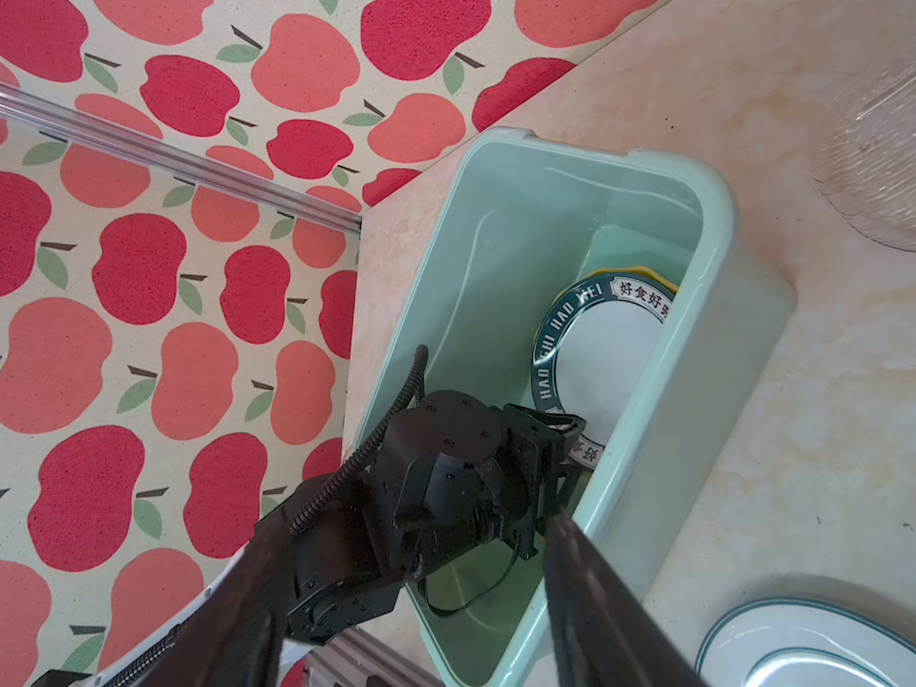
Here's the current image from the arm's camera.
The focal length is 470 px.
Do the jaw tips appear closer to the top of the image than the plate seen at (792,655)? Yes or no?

Yes.

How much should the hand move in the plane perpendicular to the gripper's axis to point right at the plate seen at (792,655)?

You'd go 0.261 m right and 0.275 m down.

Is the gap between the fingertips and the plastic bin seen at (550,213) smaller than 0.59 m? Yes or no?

Yes

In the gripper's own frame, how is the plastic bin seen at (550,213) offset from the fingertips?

Move 0.146 m right, 0.077 m down and 0.402 m forward.

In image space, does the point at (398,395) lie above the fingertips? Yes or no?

Yes.

